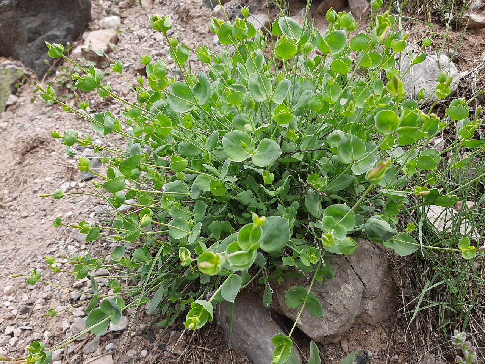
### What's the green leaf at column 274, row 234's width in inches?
About 1.6 inches

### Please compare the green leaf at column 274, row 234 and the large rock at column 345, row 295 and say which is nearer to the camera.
The green leaf

